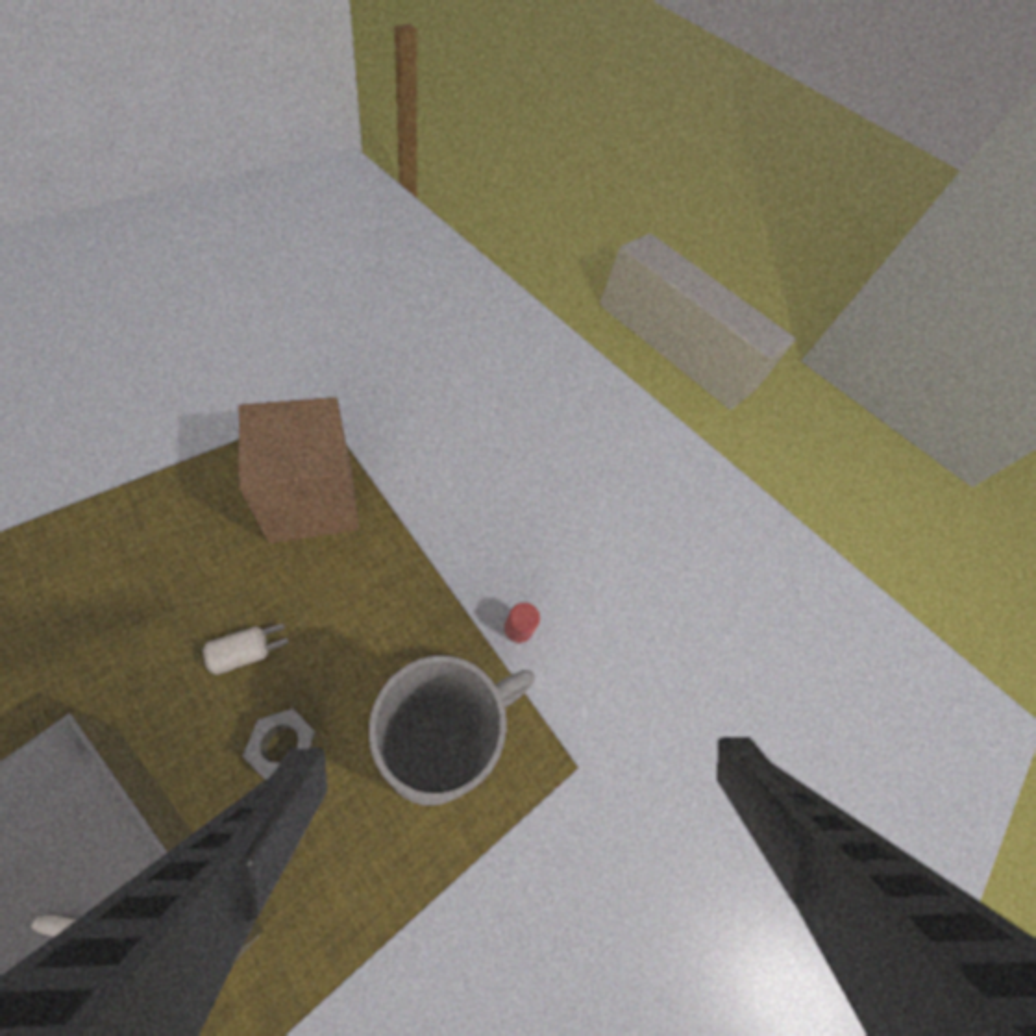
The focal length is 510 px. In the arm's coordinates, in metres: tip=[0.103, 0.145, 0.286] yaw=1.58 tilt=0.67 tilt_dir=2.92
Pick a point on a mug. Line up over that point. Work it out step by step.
Mug: pixel (441, 727)
Spot straight below the gripper: (454, 799)
Gap right in the picture ~ -0.012 m
Gap up in the picture ~ 0.046 m
Picture right, in the arm's axes = (cos(yaw), sin(yaw)) = (cos(1.58), sin(1.58)) = (-0.009, 1.000)
Picture up, in the arm's axes = (-sin(yaw), cos(yaw)) = (-1.000, -0.009)
Move = gap right * picture right + gap up * picture up = -0.012 * (-0.009, 1.000) + 0.046 * (-1.000, -0.009) = (-0.046, -0.012) m
Target = tip + move = (0.103, 0.145) + (-0.046, -0.012) = (0.057, 0.133) m
Distance to move = sqrt((-0.046)**2 + (-0.012)**2) = 0.048 m
Lined up before moving (within 0.02 m)? 0.048 >= 0.02, so no
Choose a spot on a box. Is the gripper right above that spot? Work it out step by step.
Box: pixel (296, 468)
Spot straight below the gripper: (454, 799)
Gap right in the picture ~ -0.128 m
Gap up in the picture ~ 0.212 m
Picture right, in the arm's axes = (cos(yaw), sin(yaw)) = (cos(1.58), sin(1.58)) = (-0.009, 1.000)
Picture up, in the arm's axes = (-sin(yaw), cos(yaw)) = (-1.000, -0.009)
Move = gap right * picture right + gap up * picture up = -0.128 * (-0.009, 1.000) + 0.212 * (-1.000, -0.009) = (-0.211, -0.130) m
Target = tip + move = (0.103, 0.145) + (-0.211, -0.130) = (-0.108, 0.015) m
Distance to move = sqrt((-0.211)**2 + (-0.130)**2) = 0.248 m
Lined up (within 0.02 m)? 0.248 >= 0.02, so no
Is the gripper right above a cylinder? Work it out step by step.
Cylinder: pixel (522, 622)
Spot straight below the gripper: (454, 799)
Gap right in the picture ~ 0.047 m
Gap up in the picture ~ 0.121 m
Picture right, in the arm's axes = (cos(yaw), sin(yaw)) = (cos(1.58), sin(1.58)) = (-0.009, 1.000)
Picture up, in the arm's axes = (-sin(yaw), cos(yaw)) = (-1.000, -0.009)
Move = gap right * picture right + gap up * picture up = 0.047 * (-0.009, 1.000) + 0.121 * (-1.000, -0.009) = (-0.121, 0.046) m
Target = tip + move = (0.103, 0.145) + (-0.121, 0.046) = (-0.018, 0.191) m
Distance to move = sqrt((-0.121)**2 + 0.046**2) = 0.129 m
Lined up (within 0.02 m)? 0.129 >= 0.02, so no
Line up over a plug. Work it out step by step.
Plug: pixel (50, 924)
Spot straight below the gripper: (454, 799)
Gap right in the picture ~ -0.225 m
Gap up in the picture ~ -0.058 m
Picture right, in the arm's axes = (cos(yaw), sin(yaw)) = (cos(1.58), sin(1.58)) = (-0.009, 1.000)
Picture up, in the arm's axes = (-sin(yaw), cos(yaw)) = (-1.000, -0.009)
Move = gap right * picture right + gap up * picture up = -0.225 * (-0.009, 1.000) + (-0.058) * (-1.000, -0.009) = (0.060, -0.224) m
Target = tip + move = (0.103, 0.145) + (0.060, -0.224) = (0.163, -0.079) m
Distance to move = sqrt(0.060**2 + (-0.224)**2) = 0.232 m
Lined up before moving (within 0.02 m)? 0.232 >= 0.02, so no
